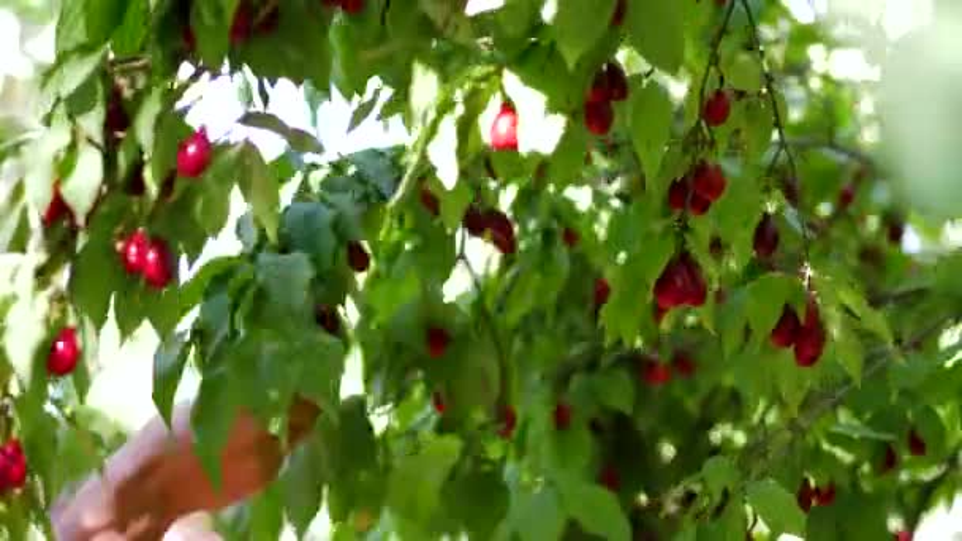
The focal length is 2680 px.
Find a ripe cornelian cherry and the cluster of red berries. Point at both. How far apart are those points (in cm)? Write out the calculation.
Ripe cornelian cherry: at (809, 337), depth ≈ 88.1 cm
Cluster of red berries: at (605, 98), depth ≈ 84.3 cm
Offset in the image plane ≈ 10.3 cm
Depth offset = 88.1 − 84.3 = 3.8 cm
Distance = √(offset in the image plane² + depth offset²) = √(10.3² + 3.8²) = 11.0 cm
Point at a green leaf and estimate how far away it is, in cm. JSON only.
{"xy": [214, 421], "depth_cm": 88.3}
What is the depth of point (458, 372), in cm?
103.3
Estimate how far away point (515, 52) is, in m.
0.843
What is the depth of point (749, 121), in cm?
97.5
